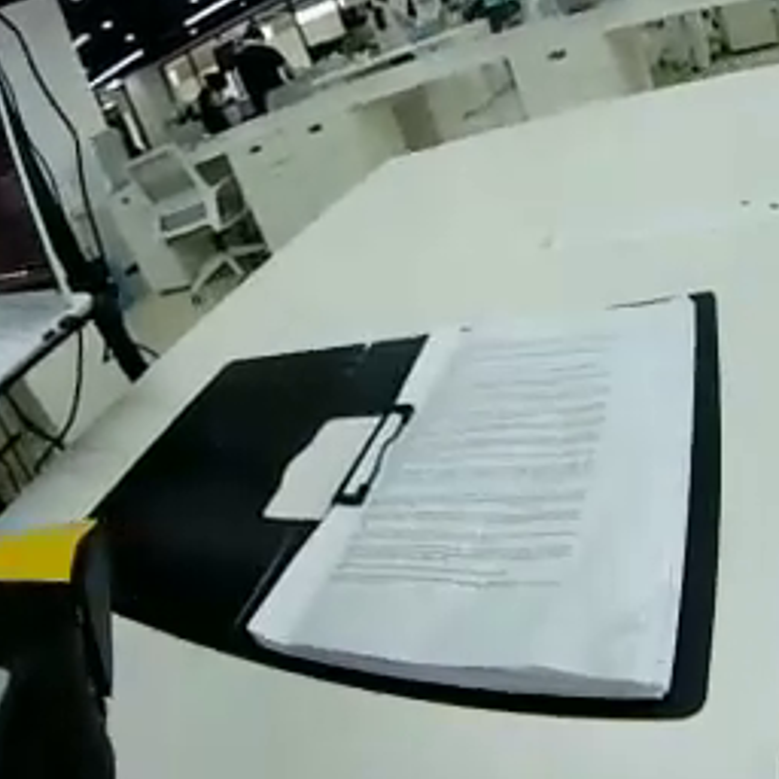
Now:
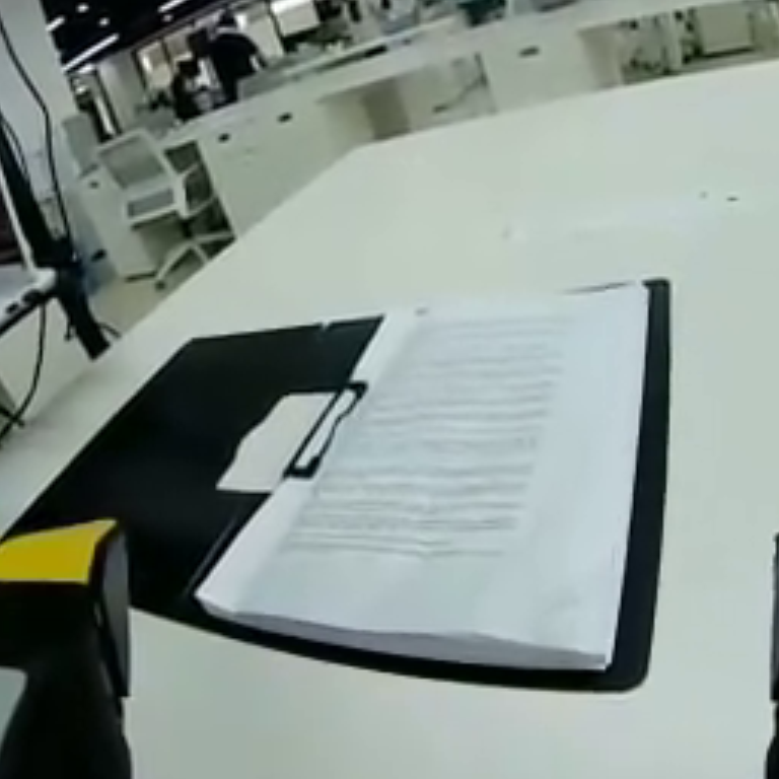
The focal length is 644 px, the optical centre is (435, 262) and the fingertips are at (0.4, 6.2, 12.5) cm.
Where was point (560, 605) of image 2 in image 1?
[617, 633]
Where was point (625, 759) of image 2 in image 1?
out of view
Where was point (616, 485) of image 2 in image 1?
[670, 509]
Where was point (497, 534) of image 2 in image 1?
[552, 562]
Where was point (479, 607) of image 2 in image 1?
[536, 637]
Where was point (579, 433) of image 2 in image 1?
[631, 456]
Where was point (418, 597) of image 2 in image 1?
[474, 628]
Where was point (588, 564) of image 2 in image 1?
[645, 591]
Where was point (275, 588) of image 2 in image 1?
[327, 620]
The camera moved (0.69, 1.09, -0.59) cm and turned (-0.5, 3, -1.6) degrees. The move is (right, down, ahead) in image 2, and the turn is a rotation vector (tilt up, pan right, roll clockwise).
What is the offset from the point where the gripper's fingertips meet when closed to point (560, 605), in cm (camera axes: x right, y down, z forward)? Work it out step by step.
In image 1: (617, 633)
Lens distortion: too large to triangulate
Depth by eye ≈ 23.8 cm
Right of the camera ≈ 5.2 cm
Down from the camera ≈ 14.3 cm
Offset = (right, down, depth) − fingertips = (5.2, 14.3, 23.8) − (0.4, 6.2, 12.5) = (4.8, 8.1, 11.3) cm
Between the fingers? no
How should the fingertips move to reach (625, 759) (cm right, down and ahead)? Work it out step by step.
In image 1: out of view, so can't triangulate
Depth by eye ≈ 17.4 cm
Right of the camera ≈ 6.8 cm
Down from the camera ≈ 18.0 cm
Offset = (right, down, depth) − fingertips = (6.8, 18.0, 17.4) − (0.4, 6.2, 12.5) = (6.4, 11.8, 4.9) cm
Between the fingers? no
